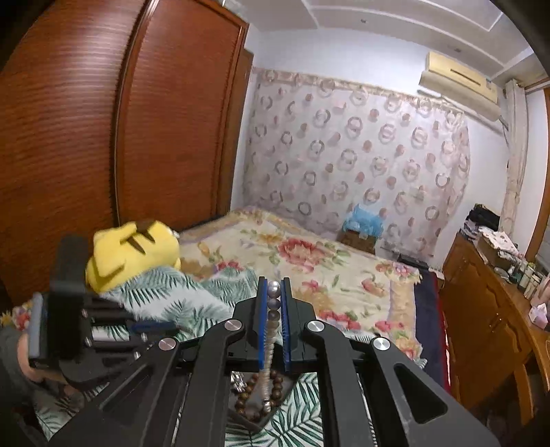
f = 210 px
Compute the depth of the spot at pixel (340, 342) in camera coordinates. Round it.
The camera is 7 cm from the spot at pixel (340, 342).
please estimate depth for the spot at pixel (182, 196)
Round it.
The camera is 112 cm from the spot at pixel (182, 196).
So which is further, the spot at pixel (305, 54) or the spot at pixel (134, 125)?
That's the spot at pixel (305, 54).
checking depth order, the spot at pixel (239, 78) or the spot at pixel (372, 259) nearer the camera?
Should be the spot at pixel (372, 259).
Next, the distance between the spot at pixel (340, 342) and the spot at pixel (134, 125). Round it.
Approximately 101 cm.
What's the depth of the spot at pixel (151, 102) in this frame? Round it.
The spot at pixel (151, 102) sits about 70 cm away.
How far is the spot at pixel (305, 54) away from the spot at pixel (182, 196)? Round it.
Around 192 cm.
